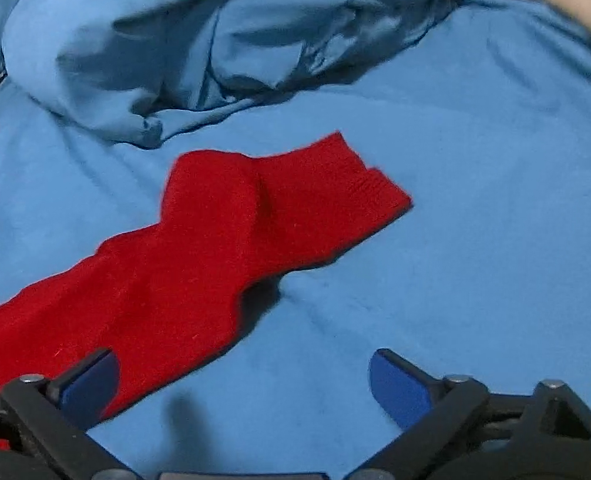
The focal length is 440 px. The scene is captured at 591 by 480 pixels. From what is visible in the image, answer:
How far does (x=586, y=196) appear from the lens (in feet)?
0.65

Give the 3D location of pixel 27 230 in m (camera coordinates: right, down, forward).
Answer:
(-0.199, -0.009, 0.284)

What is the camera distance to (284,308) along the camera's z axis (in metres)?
0.19

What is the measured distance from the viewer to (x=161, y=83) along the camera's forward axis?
0.35 meters

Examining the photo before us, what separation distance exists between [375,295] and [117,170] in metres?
0.22

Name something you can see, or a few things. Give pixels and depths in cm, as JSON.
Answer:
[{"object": "blue duvet", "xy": [235, 17], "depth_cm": 33.9}]

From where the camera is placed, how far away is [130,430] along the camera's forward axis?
0.15 meters

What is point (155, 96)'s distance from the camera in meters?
0.35

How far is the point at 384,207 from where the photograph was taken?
0.22m

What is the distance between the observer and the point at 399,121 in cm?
28.4

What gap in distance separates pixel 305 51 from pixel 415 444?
0.36 meters

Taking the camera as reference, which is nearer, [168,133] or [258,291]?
[258,291]

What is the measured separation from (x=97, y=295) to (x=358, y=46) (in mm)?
321

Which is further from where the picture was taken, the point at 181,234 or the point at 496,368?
the point at 181,234

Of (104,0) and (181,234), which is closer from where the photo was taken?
(181,234)

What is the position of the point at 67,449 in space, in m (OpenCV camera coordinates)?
(-0.038, 0.036, 0.061)

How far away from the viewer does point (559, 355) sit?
5.53 inches

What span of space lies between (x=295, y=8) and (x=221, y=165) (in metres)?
0.19
